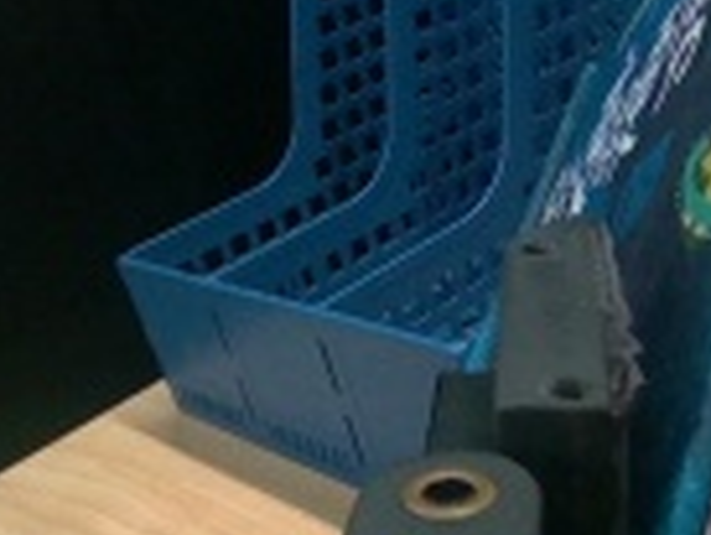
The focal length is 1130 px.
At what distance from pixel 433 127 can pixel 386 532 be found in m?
0.508

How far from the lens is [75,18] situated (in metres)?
1.304

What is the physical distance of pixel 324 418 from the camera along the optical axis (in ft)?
1.572

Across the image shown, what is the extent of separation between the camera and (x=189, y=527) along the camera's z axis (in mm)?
504

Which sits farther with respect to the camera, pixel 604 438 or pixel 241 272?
pixel 241 272

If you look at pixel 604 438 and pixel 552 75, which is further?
pixel 552 75

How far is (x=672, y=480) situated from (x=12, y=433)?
1332 millimetres

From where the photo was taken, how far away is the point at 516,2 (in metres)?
0.488

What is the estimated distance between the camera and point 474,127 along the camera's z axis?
0.582 m

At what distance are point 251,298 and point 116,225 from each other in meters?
0.919

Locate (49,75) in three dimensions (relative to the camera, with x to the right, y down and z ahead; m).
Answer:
(-0.323, -0.209, 1.300)

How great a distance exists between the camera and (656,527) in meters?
0.083

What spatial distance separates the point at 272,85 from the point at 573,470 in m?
1.388

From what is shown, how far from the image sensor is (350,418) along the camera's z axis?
463 millimetres

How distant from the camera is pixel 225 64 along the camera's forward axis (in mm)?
1403

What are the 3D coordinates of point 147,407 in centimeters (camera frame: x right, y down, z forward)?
(-10.6, 7.4, 62.6)

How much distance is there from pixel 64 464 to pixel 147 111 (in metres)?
0.819

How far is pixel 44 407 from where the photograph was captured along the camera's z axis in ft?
4.453

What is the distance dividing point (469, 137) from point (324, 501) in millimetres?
203

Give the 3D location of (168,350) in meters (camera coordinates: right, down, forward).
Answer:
(-0.088, 0.041, 0.579)
